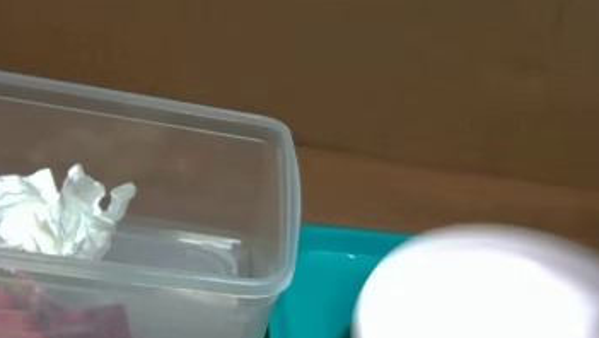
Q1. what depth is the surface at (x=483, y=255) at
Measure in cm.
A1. 38.6

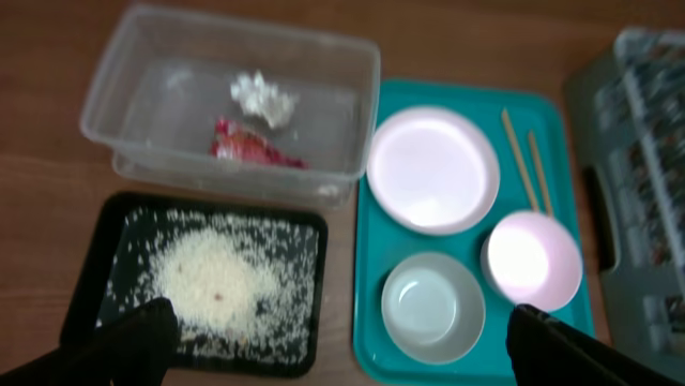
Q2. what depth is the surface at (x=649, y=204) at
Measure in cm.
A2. 42.2

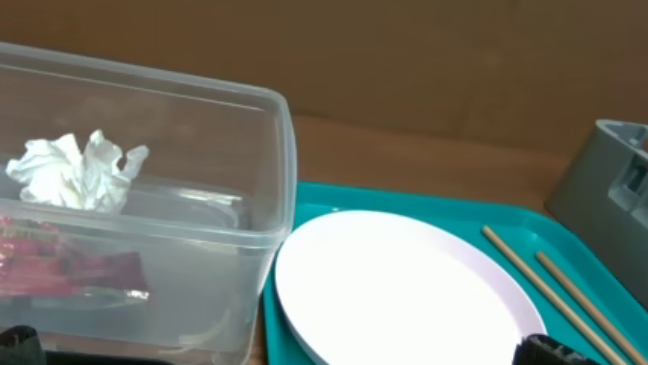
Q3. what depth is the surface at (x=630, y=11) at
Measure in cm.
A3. 61.1

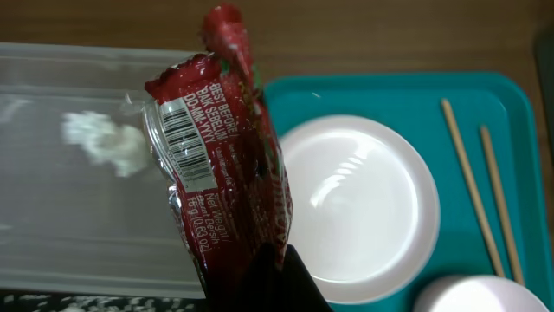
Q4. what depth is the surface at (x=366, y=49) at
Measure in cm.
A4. 32.6

